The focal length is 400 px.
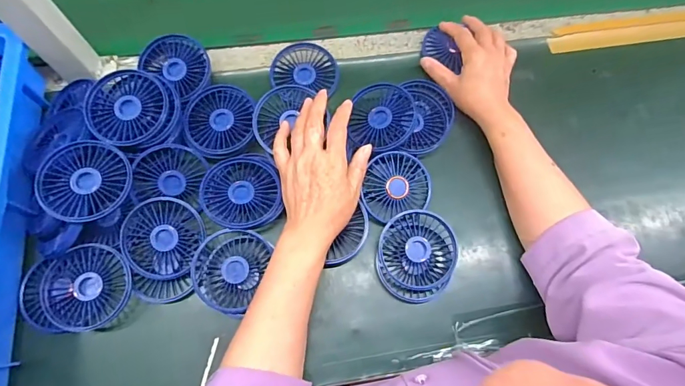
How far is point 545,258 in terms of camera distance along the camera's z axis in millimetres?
442

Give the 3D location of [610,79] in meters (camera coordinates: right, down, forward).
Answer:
(0.363, -0.154, 0.545)

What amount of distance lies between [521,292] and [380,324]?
0.167 m

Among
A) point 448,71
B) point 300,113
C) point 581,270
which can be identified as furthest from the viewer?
point 448,71

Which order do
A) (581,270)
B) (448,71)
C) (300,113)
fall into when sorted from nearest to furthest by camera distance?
(581,270) → (300,113) → (448,71)

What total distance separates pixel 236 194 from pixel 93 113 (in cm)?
17.8

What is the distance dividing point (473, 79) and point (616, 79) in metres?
0.219

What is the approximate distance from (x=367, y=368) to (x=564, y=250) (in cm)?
24.4

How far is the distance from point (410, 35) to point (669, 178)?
0.386 m

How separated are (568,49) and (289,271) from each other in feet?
1.559

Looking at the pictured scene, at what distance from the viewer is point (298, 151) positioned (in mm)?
444

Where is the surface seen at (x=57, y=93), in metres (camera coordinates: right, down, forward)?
(-0.354, -0.123, 0.499)

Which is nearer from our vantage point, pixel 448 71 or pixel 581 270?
pixel 581 270

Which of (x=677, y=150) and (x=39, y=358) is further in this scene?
(x=677, y=150)

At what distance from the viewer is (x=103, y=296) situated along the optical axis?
436mm

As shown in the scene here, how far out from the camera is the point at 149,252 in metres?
0.449

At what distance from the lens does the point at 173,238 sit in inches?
17.68

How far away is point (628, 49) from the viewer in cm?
54.1

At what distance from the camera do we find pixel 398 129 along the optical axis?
486 mm

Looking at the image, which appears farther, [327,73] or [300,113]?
[327,73]

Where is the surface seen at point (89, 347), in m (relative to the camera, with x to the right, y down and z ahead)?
(-0.274, 0.167, 0.435)

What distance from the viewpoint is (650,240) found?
496 mm

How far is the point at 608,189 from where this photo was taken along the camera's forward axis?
51.5 centimetres
